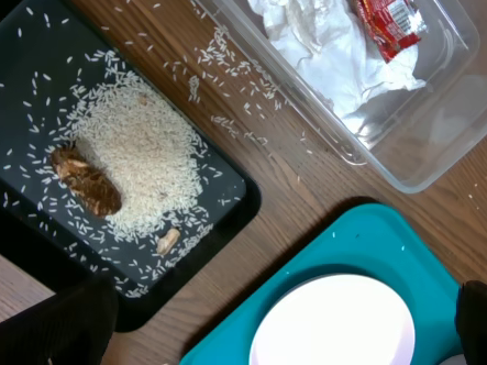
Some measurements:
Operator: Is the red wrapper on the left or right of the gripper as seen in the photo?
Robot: Right.
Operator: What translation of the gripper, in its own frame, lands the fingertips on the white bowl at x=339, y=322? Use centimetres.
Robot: Right by 5.6cm, down by 25.6cm, forward by 21.0cm.
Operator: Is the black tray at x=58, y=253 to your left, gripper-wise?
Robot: Yep.
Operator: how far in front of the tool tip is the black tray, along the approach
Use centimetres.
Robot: About 18.4cm.
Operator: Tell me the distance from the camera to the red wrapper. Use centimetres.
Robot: About 32.3cm.
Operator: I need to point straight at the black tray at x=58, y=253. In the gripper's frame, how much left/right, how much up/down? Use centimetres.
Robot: Left by 20.9cm, down by 13.9cm.
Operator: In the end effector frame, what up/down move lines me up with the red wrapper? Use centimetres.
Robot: Up by 5.4cm.
